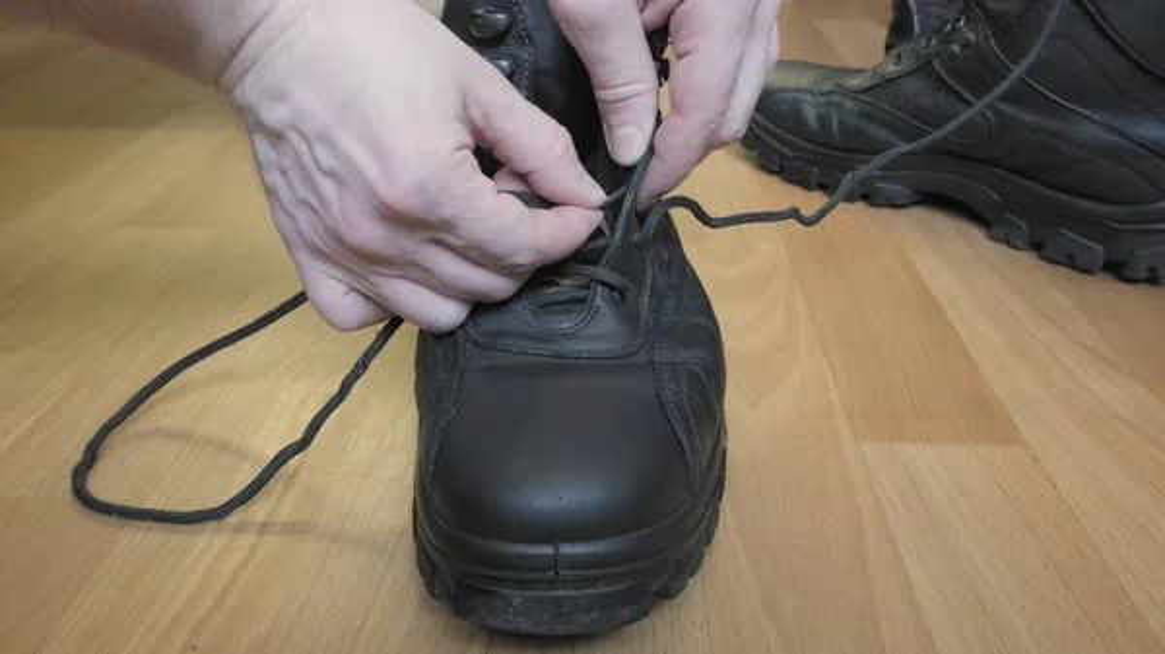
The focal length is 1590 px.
The segment joining the treaded outsole at [565, 598] and the boot sole at [562, 575] has a length of 0.008 metres.
The boot sole at [562, 575] sits 0.567 metres from the camera.
